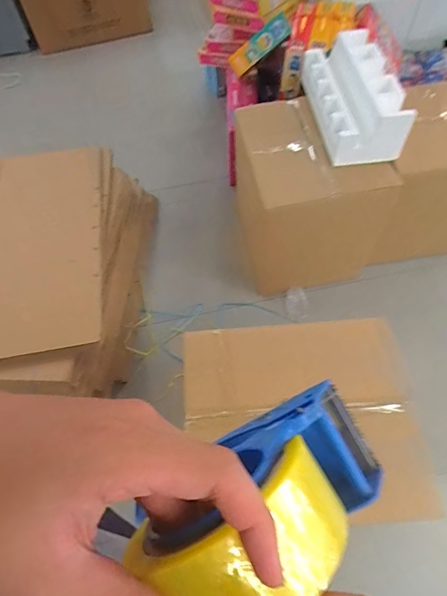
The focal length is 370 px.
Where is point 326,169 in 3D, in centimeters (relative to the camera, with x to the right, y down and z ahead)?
(36.0, -45.1, 131.2)

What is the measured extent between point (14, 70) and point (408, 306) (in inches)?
101.70

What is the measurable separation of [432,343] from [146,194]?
1.408m

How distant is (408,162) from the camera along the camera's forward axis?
133.0cm

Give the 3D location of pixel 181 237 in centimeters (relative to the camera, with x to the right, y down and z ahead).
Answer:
(-21.0, -30.4, 186.7)

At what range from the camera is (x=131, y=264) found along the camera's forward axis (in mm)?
1654

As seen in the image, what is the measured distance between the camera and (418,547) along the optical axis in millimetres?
1234

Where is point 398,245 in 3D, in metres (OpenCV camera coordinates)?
(0.745, -0.224, 1.588)

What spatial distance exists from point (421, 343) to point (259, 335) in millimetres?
843

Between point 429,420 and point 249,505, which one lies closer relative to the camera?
point 249,505

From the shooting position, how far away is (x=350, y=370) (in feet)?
2.914

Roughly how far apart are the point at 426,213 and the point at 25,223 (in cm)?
159.4

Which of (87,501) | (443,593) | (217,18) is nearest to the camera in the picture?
(87,501)

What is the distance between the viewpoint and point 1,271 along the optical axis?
1.601 metres

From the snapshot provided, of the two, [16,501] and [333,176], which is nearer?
[16,501]

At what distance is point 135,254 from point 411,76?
171.8 centimetres

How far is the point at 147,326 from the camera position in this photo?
5.119 feet

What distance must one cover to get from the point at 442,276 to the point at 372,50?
0.930 meters

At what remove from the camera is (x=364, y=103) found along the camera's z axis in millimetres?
1279

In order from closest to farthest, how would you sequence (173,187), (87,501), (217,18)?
(87,501)
(173,187)
(217,18)

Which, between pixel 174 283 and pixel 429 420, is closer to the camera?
pixel 429 420

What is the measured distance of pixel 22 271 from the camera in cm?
149.1

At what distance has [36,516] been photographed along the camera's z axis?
0.141 metres
